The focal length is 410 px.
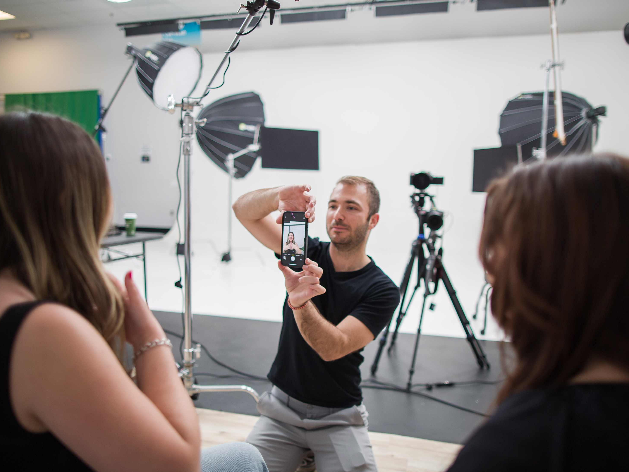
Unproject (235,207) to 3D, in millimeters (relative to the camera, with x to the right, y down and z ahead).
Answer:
(-307, -110, 1604)

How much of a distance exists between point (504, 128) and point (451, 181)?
3.23 ft

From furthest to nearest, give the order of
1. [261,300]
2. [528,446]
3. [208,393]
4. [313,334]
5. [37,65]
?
1. [37,65]
2. [261,300]
3. [208,393]
4. [313,334]
5. [528,446]

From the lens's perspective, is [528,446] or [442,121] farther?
[442,121]

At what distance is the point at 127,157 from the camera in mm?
7395

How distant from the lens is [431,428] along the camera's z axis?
179 cm

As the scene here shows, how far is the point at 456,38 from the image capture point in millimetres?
5882

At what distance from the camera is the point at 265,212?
151cm

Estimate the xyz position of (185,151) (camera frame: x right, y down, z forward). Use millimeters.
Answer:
(-549, -359, 1773)

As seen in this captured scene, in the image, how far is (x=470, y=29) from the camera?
5.65 metres

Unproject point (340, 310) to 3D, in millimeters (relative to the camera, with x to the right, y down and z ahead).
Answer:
(88, 256, 1408)

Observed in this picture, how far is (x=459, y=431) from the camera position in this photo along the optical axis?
1.78 m

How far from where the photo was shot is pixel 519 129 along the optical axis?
18.8 feet

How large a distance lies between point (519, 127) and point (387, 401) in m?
5.04

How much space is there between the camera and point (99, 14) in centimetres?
628

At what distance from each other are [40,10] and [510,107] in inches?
270

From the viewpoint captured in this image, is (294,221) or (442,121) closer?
(294,221)

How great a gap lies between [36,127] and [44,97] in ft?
28.1

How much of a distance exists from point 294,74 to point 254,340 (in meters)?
4.82

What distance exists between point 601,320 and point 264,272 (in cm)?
474

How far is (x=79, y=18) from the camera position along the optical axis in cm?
651

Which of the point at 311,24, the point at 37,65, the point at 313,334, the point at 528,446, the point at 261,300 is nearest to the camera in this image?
the point at 528,446

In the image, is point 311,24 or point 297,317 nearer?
point 297,317
